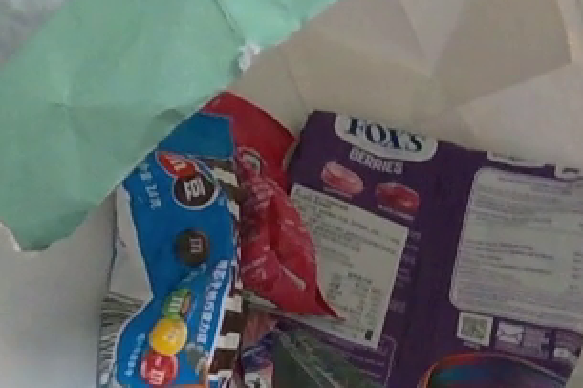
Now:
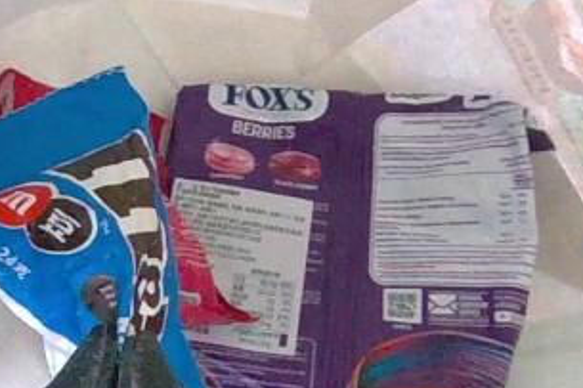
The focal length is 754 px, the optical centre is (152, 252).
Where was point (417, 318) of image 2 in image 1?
[486, 341]
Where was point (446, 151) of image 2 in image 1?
[532, 209]
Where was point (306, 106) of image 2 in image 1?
[416, 148]
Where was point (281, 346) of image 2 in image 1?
[366, 339]
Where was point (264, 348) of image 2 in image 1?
[351, 338]
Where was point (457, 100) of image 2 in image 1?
[549, 168]
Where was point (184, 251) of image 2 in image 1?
[301, 244]
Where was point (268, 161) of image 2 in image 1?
[375, 188]
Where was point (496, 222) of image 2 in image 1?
[567, 275]
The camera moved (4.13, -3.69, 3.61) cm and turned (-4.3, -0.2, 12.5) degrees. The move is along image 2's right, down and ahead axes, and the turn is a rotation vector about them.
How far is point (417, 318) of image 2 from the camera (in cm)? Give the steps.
Same point in image 1: (486, 341)
Lens distortion: small
Without the rotation = (486, 341) rotated by (4.3, 0.2, -12.5) degrees = (494, 210)
Disparity in y = 210 - 318 = -108 px
Pixels from centre = 210 - 252 = -42 px
Depth = (focal length × move down - pixels from centre × move ahead) / disparity = (754 × (-3.69) - (-42) × 3.61) / (-108) = (-2782.26 - (-151.62)) / (-108) = -2630.64 / (-108) = 24.4 cm
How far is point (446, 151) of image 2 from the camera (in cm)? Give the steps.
Same point in image 1: (532, 209)
Lens distortion: small
Without the rotation = (532, 209) rotated by (4.3, 0.2, -12.5) degrees = (515, 69)
Disparity in y = 69 - 151 = -82 px
Pixels from centre = 69 - 252 = -183 px
Depth = (focal length × move down - pixels from centre × move ahead) / disparity = (754 × (-3.69) - (-183) × 3.61) / (-82) = (-2782.26 - (-660.63)) / (-82) = -2121.63 / (-82) = 25.9 cm
